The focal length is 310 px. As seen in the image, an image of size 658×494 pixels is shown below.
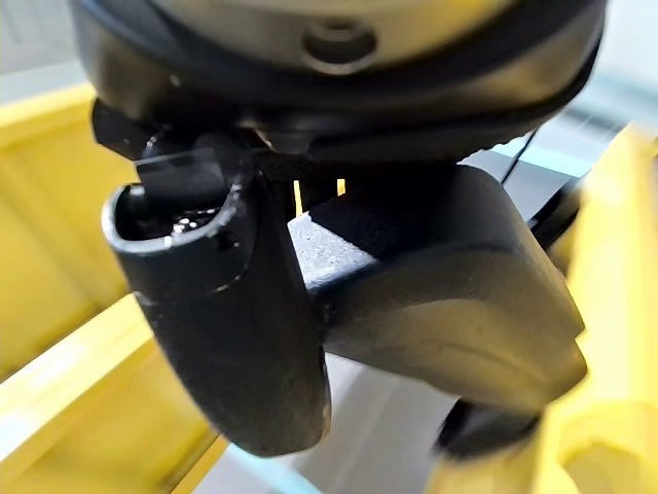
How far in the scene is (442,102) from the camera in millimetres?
65

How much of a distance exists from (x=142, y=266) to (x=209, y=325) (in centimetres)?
2.0

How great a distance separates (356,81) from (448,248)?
5.4 cm

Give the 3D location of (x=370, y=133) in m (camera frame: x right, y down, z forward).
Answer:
(0.010, -0.028, 0.070)

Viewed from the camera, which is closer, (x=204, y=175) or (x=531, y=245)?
(x=204, y=175)

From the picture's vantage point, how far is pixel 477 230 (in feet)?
0.31

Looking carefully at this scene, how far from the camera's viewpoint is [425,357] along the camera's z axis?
0.12 m

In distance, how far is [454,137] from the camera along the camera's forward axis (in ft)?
0.23

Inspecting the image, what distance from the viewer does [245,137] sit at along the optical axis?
0.07 meters

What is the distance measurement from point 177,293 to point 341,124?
0.165 feet

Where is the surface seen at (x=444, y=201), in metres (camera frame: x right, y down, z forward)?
(0.038, -0.019, 0.102)

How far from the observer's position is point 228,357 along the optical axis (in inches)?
3.07

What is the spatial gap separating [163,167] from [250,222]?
20 millimetres

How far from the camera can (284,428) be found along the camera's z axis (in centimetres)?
10.0

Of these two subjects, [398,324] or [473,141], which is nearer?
[473,141]

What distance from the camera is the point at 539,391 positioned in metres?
0.15

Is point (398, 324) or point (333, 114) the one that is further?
point (398, 324)

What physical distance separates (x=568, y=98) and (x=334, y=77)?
49 millimetres

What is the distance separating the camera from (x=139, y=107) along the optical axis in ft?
0.21

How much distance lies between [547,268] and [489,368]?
0.150 feet

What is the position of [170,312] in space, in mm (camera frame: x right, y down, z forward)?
(-35, 12, 68)
